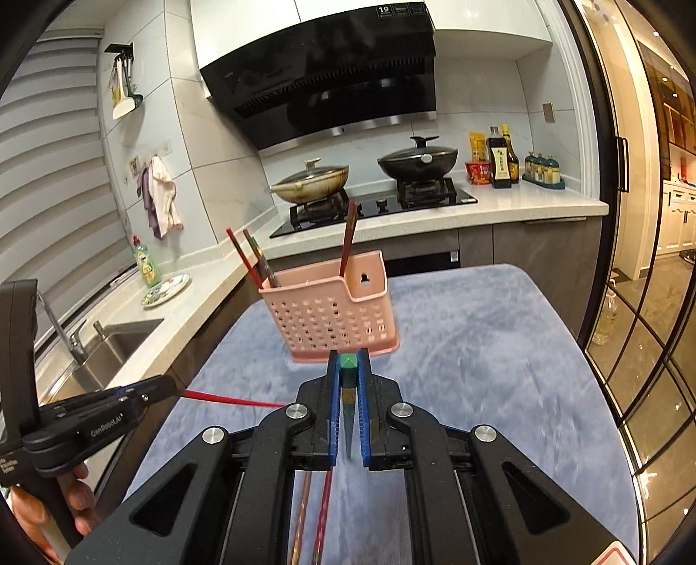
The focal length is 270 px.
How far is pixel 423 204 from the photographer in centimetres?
88.3

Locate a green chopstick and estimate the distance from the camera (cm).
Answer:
(348,363), 11.0 cm

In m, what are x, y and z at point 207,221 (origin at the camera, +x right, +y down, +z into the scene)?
(-0.514, -0.254, 0.854)

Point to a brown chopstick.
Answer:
(300, 522)

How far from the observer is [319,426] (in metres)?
0.074

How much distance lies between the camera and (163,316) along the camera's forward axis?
602mm

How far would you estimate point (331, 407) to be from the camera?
8.1 cm

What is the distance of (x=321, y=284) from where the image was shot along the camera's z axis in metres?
0.361

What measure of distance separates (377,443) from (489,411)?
0.280 metres

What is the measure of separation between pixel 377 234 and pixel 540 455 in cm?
71.4

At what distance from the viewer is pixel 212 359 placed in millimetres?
512

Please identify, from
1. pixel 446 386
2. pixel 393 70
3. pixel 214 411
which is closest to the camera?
pixel 446 386

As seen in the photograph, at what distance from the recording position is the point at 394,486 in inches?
8.98

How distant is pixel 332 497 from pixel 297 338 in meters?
0.253

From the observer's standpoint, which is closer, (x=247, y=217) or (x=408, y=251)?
(x=408, y=251)

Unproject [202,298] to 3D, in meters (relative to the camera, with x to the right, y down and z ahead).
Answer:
(-0.386, 0.017, 0.632)

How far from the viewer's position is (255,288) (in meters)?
0.890

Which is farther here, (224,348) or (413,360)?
(224,348)

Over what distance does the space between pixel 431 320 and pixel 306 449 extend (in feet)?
1.359
